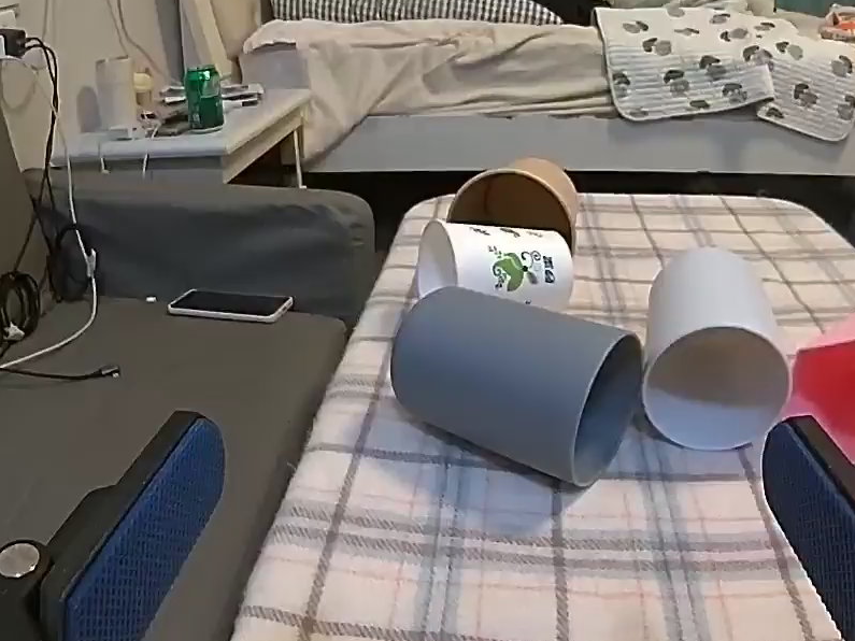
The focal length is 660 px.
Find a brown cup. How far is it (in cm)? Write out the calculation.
Location: (516, 190)
Edges: (464, 183), (577, 209)
Size in the image = √((577 - 464)² + (209 - 183)²) = 116 px
Real size ≈ 7.8 cm
Distance from the camera = focal length · real size / size in the image = 660 · 7.8 / 116 = 44.4 cm
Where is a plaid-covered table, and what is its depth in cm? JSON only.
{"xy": [538, 583], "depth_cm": 22.7}
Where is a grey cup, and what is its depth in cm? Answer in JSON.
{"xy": [506, 384], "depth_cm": 26.9}
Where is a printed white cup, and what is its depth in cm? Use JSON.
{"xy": [500, 266], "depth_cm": 38.1}
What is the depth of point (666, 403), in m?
0.300
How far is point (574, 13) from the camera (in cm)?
165.1
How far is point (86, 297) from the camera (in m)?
0.832
